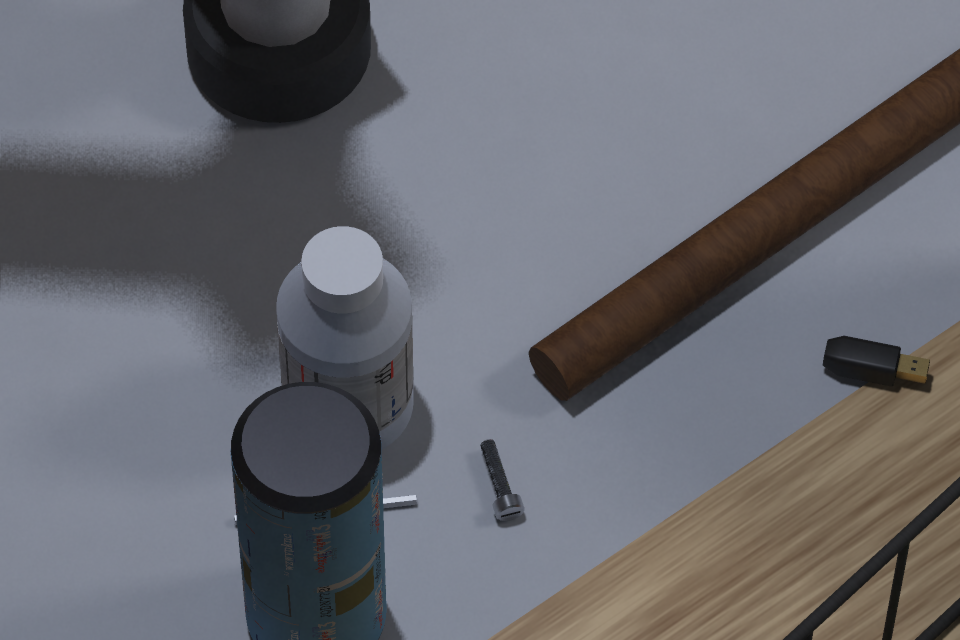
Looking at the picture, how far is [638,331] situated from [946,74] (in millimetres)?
172

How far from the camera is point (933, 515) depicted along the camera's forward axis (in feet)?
4.94

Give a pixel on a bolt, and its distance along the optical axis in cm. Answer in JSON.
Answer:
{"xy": [505, 500], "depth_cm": 163.4}

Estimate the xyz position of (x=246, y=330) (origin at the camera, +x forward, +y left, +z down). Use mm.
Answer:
(1686, 92, 4)

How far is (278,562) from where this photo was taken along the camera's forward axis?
1532 mm

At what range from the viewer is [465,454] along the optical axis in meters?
1.66

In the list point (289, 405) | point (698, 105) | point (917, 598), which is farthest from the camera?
point (698, 105)

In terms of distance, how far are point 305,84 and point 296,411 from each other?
0.778ft

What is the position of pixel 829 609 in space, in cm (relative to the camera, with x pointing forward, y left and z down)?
(148.5, -12.1, 10.0)

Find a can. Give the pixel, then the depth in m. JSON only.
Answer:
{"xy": [310, 515], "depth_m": 1.497}

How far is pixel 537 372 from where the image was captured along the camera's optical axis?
1.67 m

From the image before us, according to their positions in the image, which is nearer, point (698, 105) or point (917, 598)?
point (917, 598)

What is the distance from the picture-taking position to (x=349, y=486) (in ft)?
4.91

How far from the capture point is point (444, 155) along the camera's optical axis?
5.673 ft

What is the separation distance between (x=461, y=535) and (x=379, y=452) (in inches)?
5.46

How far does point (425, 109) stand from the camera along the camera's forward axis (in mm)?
1741

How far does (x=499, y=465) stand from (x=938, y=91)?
0.24 m

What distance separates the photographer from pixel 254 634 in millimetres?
1602

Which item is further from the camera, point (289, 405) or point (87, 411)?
point (87, 411)
